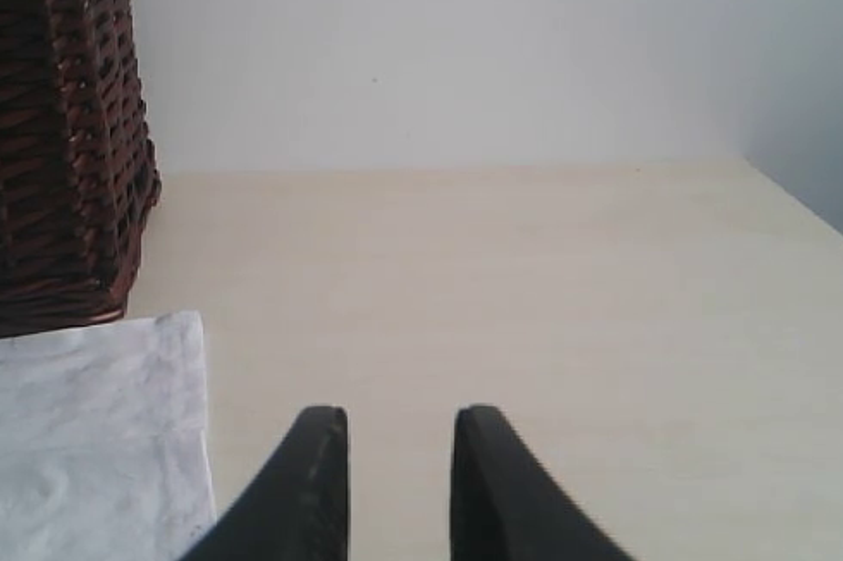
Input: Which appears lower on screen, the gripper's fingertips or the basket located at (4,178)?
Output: The gripper's fingertips
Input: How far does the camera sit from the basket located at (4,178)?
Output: 42.7cm
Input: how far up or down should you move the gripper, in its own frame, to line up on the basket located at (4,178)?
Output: 5.2cm down
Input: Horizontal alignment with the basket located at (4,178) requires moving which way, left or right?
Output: Left
